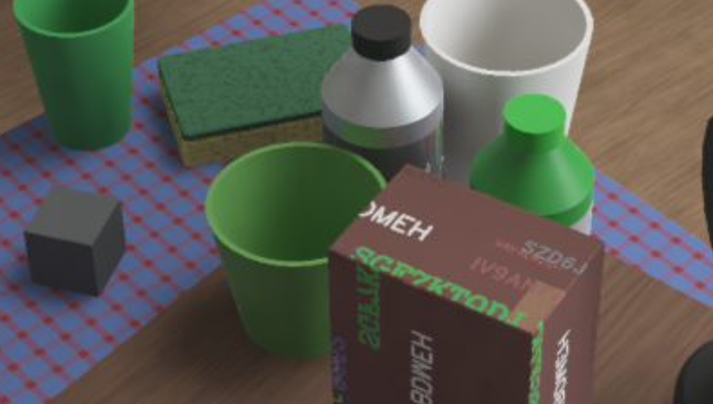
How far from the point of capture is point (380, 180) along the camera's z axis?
101.8cm

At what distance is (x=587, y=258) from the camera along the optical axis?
84.8 centimetres

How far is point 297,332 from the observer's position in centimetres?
101.7

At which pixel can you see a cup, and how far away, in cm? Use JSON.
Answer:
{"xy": [500, 40], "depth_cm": 112.4}

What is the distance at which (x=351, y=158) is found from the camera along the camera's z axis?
103.1 centimetres

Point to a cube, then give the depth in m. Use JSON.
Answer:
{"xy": [75, 240], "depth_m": 1.048}

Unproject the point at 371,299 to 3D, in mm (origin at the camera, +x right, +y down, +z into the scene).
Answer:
(7, 41, 859)

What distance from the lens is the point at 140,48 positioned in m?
2.40

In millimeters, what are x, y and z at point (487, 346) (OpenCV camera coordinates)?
(54, 59, 836)

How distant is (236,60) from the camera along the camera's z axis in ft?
3.85

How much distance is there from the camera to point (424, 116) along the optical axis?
3.362ft

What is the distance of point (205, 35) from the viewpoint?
1.24 m
